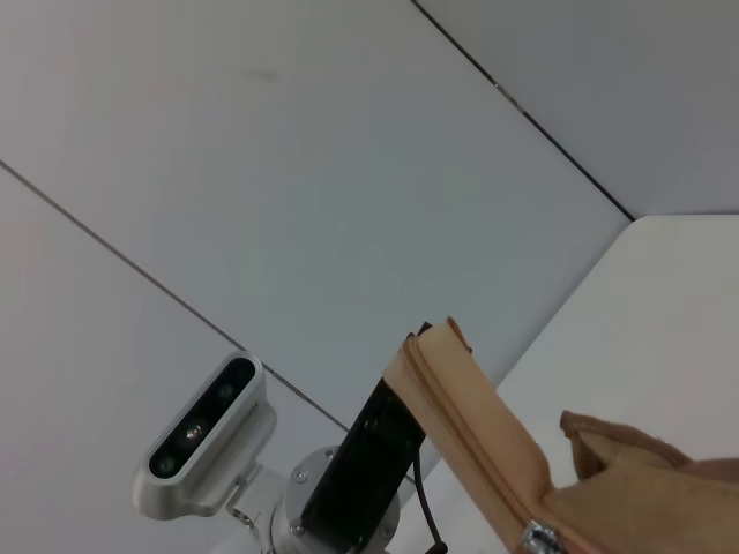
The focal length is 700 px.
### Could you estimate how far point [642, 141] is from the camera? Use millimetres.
675 millimetres

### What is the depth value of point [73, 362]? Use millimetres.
705 millimetres

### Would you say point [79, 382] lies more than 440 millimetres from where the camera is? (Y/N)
Y

